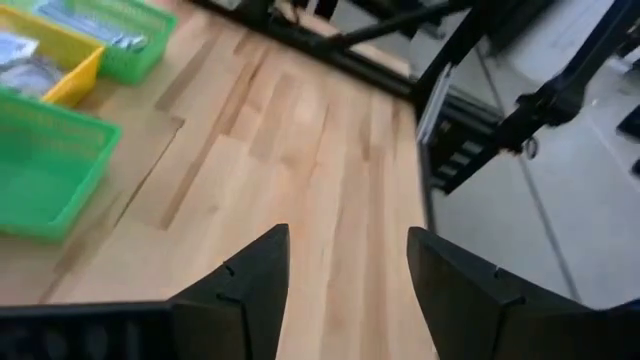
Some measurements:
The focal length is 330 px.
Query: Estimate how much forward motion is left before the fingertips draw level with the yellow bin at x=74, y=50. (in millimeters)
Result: 289 millimeters
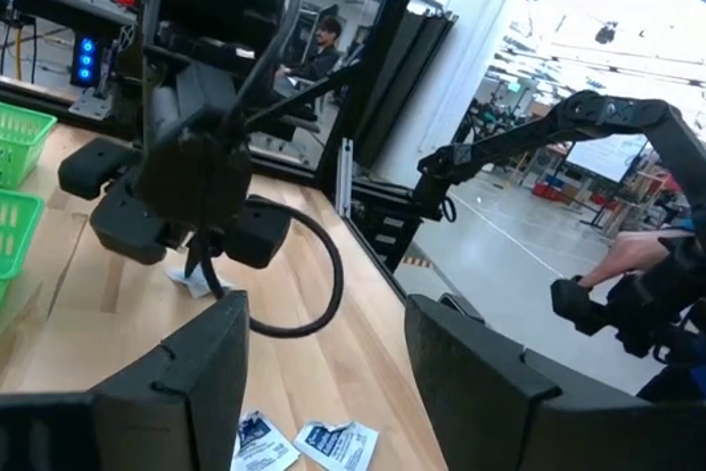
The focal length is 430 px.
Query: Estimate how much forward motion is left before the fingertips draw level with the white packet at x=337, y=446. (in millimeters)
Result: 130 millimeters
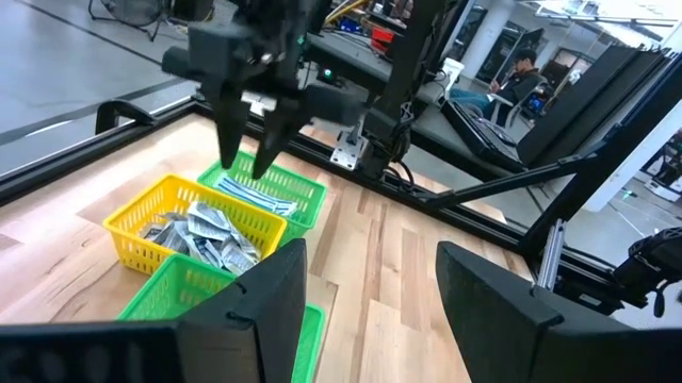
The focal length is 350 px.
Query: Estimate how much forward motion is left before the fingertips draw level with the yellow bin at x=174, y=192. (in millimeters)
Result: 289 millimeters
